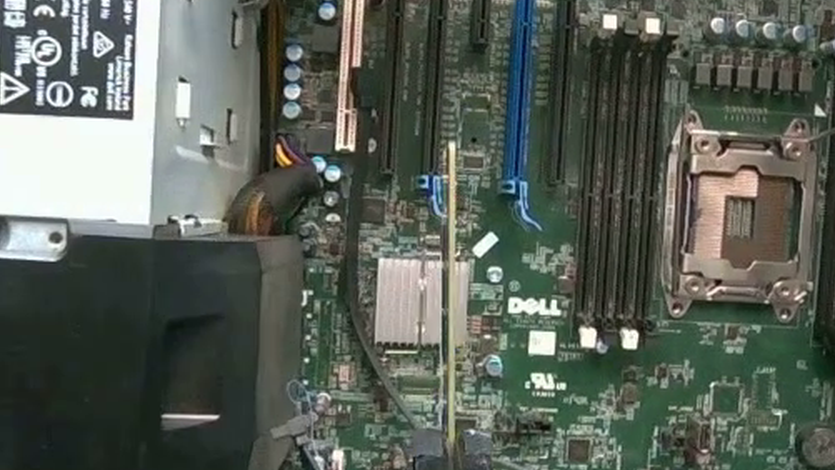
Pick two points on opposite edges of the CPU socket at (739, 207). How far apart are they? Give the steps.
Real span ≈ 8.3 cm
Edge pixels: (735, 300), (743, 135)
Span in the image = sqrt((743 - 735)^2 + (300 - 135)^2) = 165 px
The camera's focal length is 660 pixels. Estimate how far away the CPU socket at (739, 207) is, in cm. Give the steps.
Distance from the camera = focal length * real span / span in the image = 660 * 8.3 / 165 = 33.2 cm
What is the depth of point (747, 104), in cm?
32.9
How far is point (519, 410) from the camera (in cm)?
33.1
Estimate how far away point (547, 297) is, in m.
0.330
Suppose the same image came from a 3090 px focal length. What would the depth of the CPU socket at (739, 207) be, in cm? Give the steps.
Distance from the camera = focal length * real span / span in the image = 3090 * 8.3 / 165 = 155.4 cm
